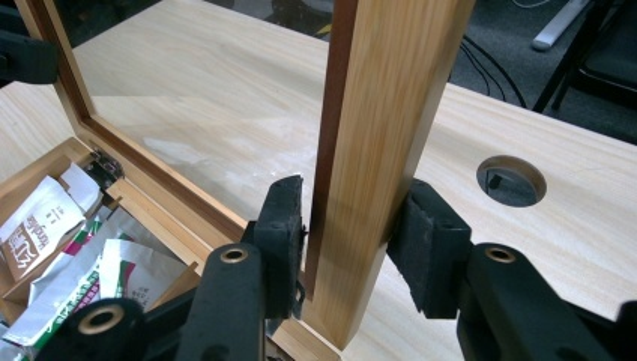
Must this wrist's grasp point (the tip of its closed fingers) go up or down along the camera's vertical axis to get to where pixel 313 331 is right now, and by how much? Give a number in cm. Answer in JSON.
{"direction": "down", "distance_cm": 5.4}

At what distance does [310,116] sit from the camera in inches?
12.62

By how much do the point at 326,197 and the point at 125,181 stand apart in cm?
16.1

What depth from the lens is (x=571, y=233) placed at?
0.733 ft

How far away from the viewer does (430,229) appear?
7.4cm

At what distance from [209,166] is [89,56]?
291mm

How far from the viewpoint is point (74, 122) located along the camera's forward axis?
0.701ft

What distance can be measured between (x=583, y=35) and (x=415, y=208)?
850 millimetres

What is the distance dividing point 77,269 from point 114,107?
0.270m

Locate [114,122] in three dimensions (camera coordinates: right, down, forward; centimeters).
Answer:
(-21.7, -6.3, 34.7)

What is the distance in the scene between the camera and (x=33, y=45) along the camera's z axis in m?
0.167

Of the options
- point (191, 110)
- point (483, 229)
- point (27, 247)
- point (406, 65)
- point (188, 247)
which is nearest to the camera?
point (406, 65)

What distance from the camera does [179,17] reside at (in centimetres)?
47.1

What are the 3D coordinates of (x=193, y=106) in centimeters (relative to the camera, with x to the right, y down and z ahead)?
(-13.3, -8.1, 34.9)

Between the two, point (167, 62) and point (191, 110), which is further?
point (167, 62)

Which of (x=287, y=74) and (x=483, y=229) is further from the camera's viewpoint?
(x=287, y=74)

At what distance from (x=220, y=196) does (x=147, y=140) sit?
11.5cm

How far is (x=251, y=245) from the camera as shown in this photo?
72 millimetres

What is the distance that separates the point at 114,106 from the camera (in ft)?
1.196

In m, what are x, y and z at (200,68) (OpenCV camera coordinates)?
(-0.140, -0.135, 0.389)

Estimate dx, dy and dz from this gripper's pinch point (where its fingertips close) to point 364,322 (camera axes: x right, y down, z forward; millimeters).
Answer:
(21, 81, 92)

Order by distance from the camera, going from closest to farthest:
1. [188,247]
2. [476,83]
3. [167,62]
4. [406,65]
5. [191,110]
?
[406,65] < [188,247] < [191,110] < [167,62] < [476,83]

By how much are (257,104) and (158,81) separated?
5.45 inches

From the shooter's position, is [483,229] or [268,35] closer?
[483,229]

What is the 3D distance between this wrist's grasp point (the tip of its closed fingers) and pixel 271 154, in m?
0.194

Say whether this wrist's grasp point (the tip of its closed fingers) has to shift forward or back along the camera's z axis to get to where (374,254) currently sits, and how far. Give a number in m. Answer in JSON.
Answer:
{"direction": "back", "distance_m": 0.025}

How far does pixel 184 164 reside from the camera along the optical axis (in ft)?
0.985
